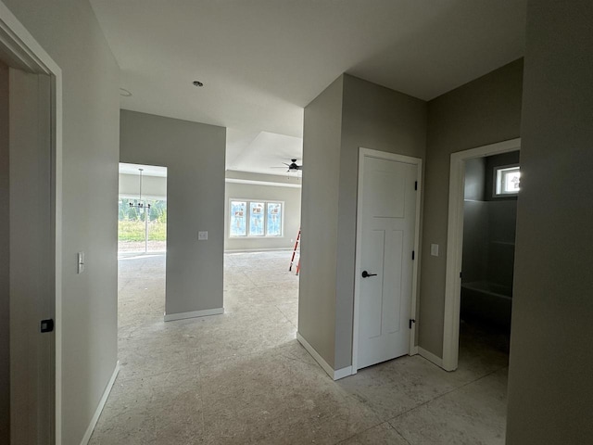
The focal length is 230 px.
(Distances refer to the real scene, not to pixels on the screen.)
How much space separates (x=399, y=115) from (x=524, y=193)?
5.75 feet

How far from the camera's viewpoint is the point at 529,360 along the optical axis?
93cm

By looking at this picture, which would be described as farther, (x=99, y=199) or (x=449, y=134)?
(x=449, y=134)

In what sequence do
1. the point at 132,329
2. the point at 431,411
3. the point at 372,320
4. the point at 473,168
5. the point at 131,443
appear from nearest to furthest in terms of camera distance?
the point at 131,443 < the point at 431,411 < the point at 372,320 < the point at 132,329 < the point at 473,168

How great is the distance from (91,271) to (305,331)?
2050mm

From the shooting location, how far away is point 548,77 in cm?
90

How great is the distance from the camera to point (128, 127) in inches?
117

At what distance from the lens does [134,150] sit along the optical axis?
2992 millimetres

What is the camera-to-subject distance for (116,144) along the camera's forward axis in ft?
6.76

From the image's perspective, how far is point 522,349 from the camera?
37.4 inches

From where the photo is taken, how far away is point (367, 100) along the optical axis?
87.8 inches

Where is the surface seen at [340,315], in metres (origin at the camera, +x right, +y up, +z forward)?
(0.41, -0.86, 2.17)

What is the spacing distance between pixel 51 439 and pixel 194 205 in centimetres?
254

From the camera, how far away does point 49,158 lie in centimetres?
108

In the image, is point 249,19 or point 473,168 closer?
point 249,19

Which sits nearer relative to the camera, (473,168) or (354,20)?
(354,20)

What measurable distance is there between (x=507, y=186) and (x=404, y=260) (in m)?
2.60

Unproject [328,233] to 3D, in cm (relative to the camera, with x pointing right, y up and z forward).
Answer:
(31, -10, 229)

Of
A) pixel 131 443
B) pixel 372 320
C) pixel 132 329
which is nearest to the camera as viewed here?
pixel 131 443

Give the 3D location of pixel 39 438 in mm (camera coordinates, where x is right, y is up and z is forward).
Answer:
(-1187, -999, 1082)

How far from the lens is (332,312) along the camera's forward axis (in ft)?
7.21

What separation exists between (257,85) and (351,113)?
990 mm

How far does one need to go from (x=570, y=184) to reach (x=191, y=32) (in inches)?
89.8
